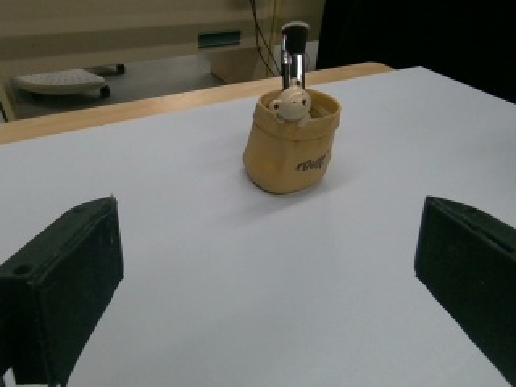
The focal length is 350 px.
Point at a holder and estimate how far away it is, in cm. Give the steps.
Position in the image: (291, 141)
Edge pixels: (250, 131), (329, 150)
Span in pixels = sqrt((329 - 250)^2 + (150 - 131)^2) = 81 px
Actual span: about 7.3 cm
Depth = focal length * actual span / span in pixels = 350 * 7.3 / 81 = 31.5 cm
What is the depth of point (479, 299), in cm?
7.6
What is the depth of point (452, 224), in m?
0.08
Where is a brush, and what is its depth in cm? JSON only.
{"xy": [294, 50], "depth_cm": 33.0}
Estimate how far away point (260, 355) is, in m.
0.21
